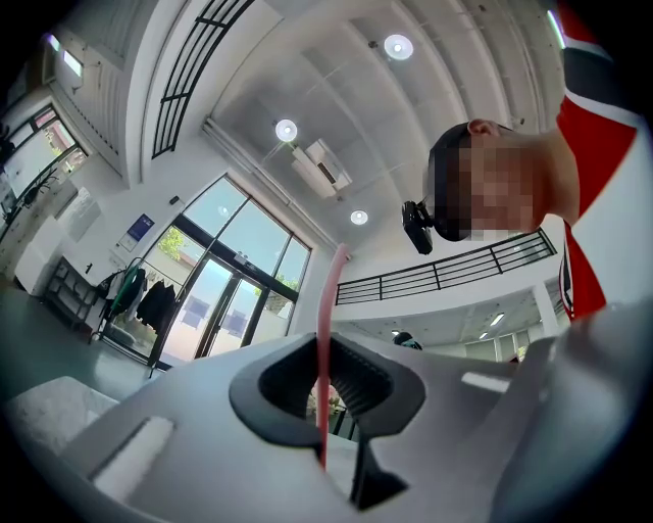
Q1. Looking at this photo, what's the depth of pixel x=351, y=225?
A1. Approximately 584 centimetres.

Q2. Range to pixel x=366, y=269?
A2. 495 centimetres from the camera.

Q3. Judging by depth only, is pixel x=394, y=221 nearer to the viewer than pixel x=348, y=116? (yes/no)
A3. no

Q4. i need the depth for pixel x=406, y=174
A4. It's 411 centimetres away.

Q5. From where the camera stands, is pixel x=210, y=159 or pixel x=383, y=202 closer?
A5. It's pixel x=210, y=159.

